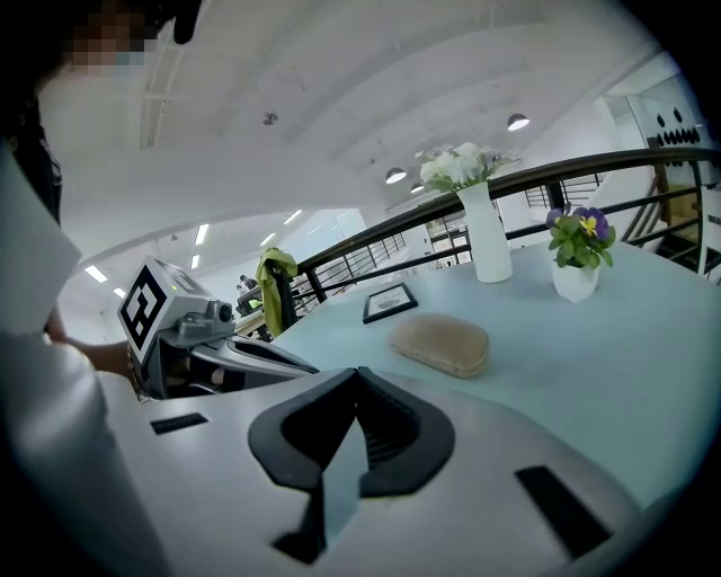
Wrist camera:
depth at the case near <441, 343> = 21.3 centimeters
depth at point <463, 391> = 16.5 centimeters
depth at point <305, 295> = 126.8 centimeters
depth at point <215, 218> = 192.8 centimeters
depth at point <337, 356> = 35.2 centimeters
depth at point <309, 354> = 40.7 centimeters
